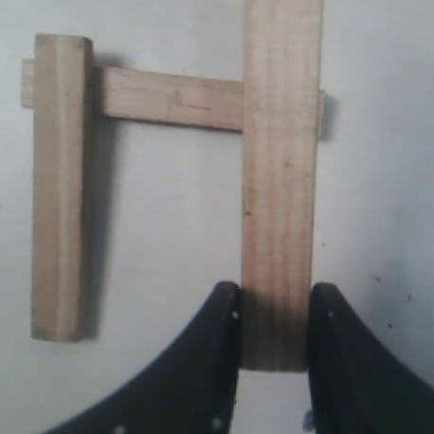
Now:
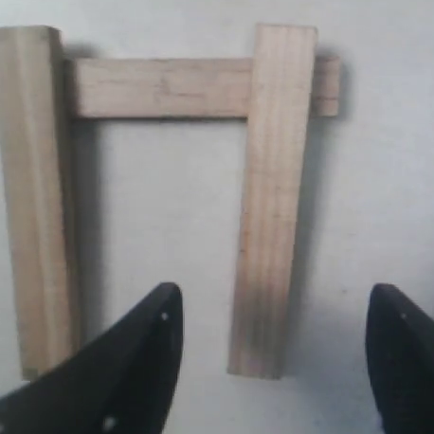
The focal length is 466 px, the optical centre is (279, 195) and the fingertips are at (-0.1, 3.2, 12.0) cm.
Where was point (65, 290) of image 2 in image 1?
[78, 262]
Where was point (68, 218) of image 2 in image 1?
[85, 198]
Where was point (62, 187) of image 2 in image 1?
[83, 172]
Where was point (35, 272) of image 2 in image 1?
[52, 244]
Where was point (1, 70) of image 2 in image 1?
[41, 69]
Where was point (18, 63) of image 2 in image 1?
[56, 65]
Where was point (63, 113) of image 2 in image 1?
[89, 110]
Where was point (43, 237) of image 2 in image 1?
[62, 213]
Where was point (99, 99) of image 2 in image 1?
[122, 101]
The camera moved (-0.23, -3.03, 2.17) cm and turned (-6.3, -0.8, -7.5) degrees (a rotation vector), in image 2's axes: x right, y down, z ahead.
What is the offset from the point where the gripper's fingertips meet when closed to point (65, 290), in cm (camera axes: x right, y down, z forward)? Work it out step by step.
Match in image 1: (78, 262)
Lens distortion: small
Without the rotation = (78, 262) rotated by (6.3, 0.8, 7.5) degrees = (83, 184)
Shift in y = 184 - 290 = -106 px
Pixels from centre = 184 - 195 = -11 px
Depth = (focal length * move down - pixels from centre * move ahead) / shift = (466 * (-3.03) - (-11) * 2.17) / (-106) = (-1411.98 - (-23.87)) / (-106) = -1388.11 / (-106) = 13.1 cm
Right of the camera = (x - centre x) * depth / focal length = (65 - 279) * 13.1 / 466 = -6.0 cm
Down from the camera = (y - centre y) * depth / focal length = (290 - 195) * 13.1 / 466 = 2.7 cm
Offset = (right, down, depth) - fingertips = (-6.0, 2.7, 13.1) - (-0.1, 3.2, 12.0) = (-5.9, -0.5, 1.1) cm
Between the fingers? no
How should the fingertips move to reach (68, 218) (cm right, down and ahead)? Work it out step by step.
Match in image 1: (85, 198)
Lens distortion: small
Without the rotation = (85, 198) rotated by (6.3, 0.8, 7.5) degrees = (96, 122)
Shift in y = 122 - 218 = -96 px
Pixels from centre = 122 - 195 = -73 px
Depth = (focal length * move down - pixels from centre * move ahead) / shift = (466 * (-3.03) - (-73) * 2.17) / (-96) = (-1411.98 - (-158.41)) / (-96) = -1253.57 / (-96) = 13.1 cm
Right of the camera = (x - centre x) * depth / focal length = (68 - 279) * 13.1 / 466 = -5.9 cm
Down from the camera = (y - centre y) * depth / focal length = (218 - 195) * 13.1 / 466 = 0.6 cm
Offset = (right, down, depth) - fingertips = (-5.9, 0.6, 13.1) - (-0.1, 3.2, 12.0) = (-5.8, -2.6, 1.1) cm
Between the fingers? no
